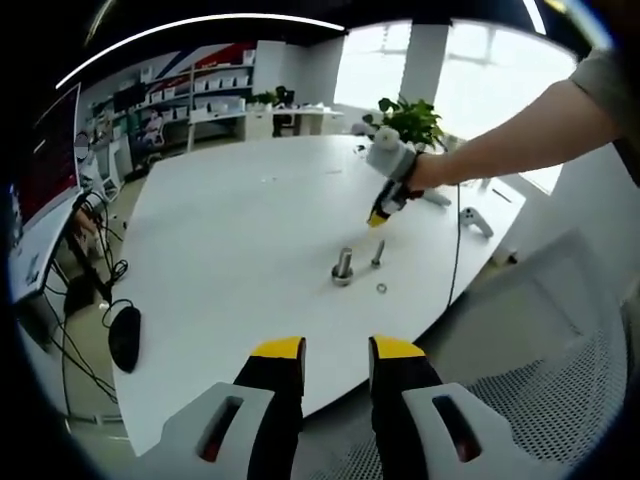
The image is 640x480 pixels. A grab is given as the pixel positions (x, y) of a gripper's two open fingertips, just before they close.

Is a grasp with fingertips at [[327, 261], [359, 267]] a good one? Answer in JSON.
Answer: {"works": true}

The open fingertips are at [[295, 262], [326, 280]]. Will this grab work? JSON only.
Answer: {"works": false, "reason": "misses"}

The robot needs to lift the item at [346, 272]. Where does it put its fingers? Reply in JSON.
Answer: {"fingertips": [[330, 263], [356, 266]]}

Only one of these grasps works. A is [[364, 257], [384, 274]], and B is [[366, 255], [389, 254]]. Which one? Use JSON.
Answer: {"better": "B", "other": "misses"}

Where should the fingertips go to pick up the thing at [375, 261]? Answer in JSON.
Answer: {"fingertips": [[369, 246], [387, 262]]}

